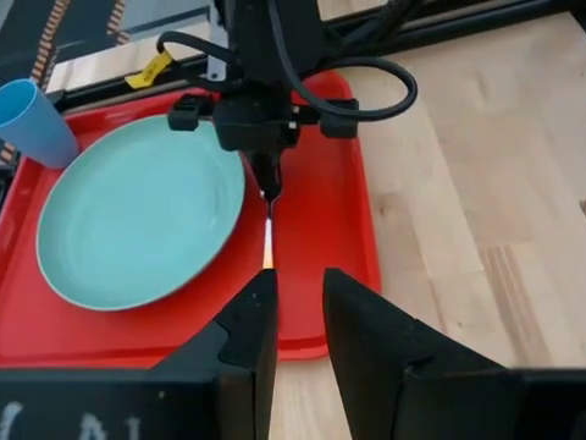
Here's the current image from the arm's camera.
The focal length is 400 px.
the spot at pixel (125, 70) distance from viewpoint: 60.9 centimetres.
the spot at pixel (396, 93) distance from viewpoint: 47.7 centimetres.
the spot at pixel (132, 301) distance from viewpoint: 37.9 centimetres.
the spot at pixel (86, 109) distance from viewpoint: 56.6 centimetres.
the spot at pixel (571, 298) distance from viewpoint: 32.9 centimetres.
